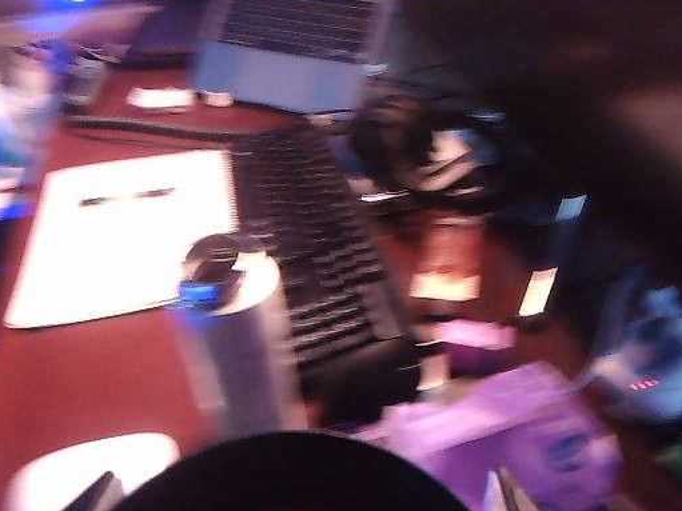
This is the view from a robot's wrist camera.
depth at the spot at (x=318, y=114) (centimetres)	93
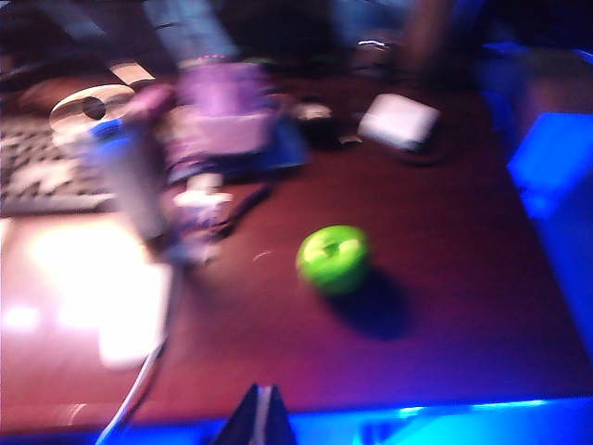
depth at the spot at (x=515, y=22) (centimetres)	170
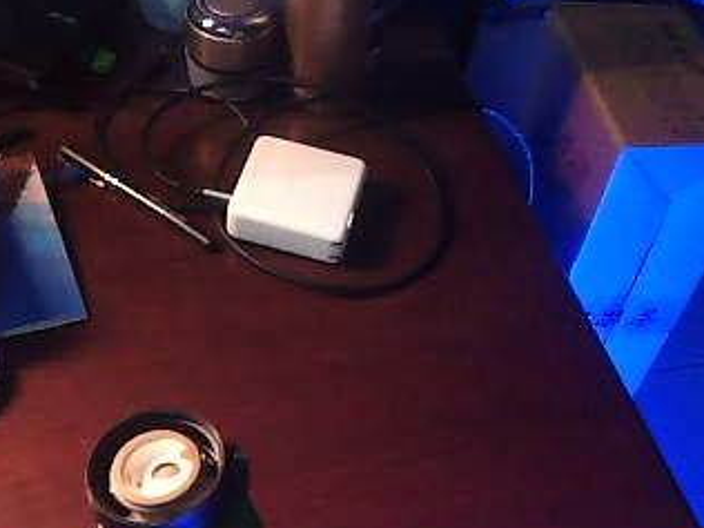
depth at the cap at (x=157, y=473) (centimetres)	43
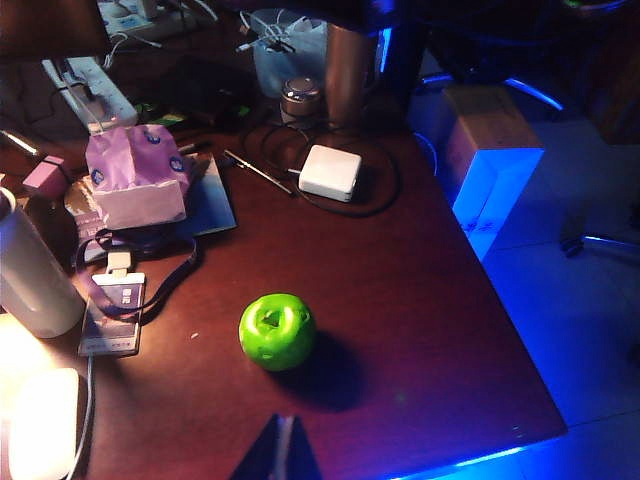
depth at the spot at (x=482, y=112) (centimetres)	77
